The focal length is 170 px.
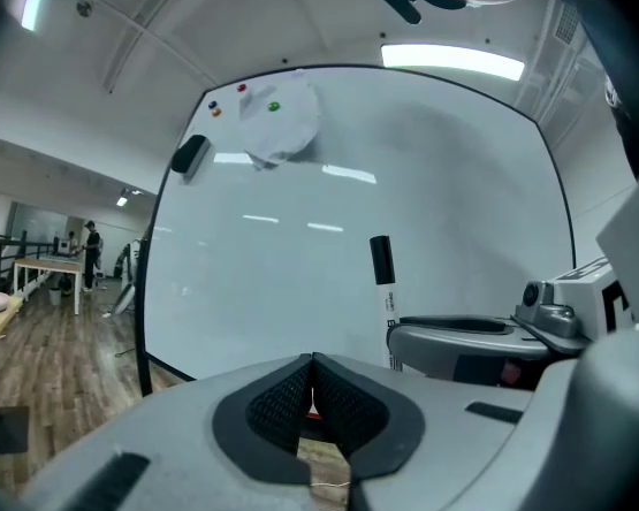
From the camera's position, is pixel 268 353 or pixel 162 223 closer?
pixel 268 353

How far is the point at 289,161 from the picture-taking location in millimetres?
328

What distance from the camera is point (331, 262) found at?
0.952ft

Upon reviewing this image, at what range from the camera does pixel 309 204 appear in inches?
12.20

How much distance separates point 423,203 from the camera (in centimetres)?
28.7

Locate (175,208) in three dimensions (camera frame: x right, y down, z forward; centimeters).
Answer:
(-35.9, -12.4, 35.1)

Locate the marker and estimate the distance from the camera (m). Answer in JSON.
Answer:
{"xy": [381, 276], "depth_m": 0.131}

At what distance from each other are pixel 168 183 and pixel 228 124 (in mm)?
230

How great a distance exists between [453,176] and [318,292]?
346mm

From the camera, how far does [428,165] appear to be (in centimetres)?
29.7

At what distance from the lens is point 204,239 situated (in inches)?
12.87

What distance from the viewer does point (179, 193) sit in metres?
0.356

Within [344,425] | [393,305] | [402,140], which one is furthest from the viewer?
[402,140]

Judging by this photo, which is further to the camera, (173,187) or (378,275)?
(173,187)

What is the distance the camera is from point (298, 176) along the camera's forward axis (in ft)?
1.053

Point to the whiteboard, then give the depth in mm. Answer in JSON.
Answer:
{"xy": [312, 239], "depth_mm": 299}

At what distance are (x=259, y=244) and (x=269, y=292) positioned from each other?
0.092 metres

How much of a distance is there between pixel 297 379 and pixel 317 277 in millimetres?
212

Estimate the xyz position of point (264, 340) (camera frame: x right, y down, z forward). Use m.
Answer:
(-0.099, 0.153, 0.282)
